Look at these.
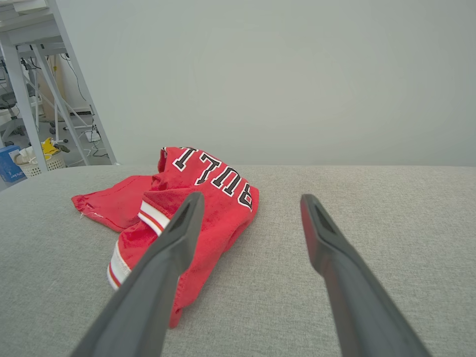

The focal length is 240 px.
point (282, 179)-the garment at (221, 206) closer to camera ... garment at (221, 206)
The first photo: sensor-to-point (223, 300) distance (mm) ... 232
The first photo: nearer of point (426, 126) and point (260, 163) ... point (426, 126)
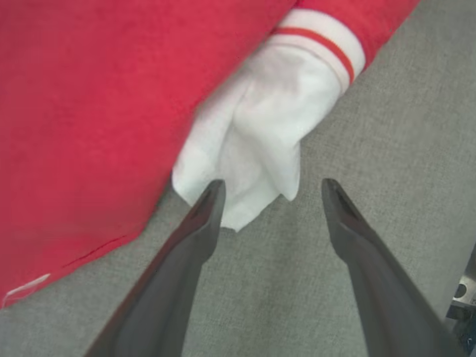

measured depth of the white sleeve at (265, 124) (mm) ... 104
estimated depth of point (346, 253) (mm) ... 77
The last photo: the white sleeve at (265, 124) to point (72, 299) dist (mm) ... 142
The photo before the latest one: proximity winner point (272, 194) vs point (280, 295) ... point (280, 295)
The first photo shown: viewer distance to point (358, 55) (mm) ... 527
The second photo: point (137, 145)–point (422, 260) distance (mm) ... 188
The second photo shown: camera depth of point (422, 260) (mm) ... 153
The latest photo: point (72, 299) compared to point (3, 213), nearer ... point (3, 213)
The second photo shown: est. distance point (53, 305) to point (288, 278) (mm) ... 133
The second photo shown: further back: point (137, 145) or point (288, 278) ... point (288, 278)
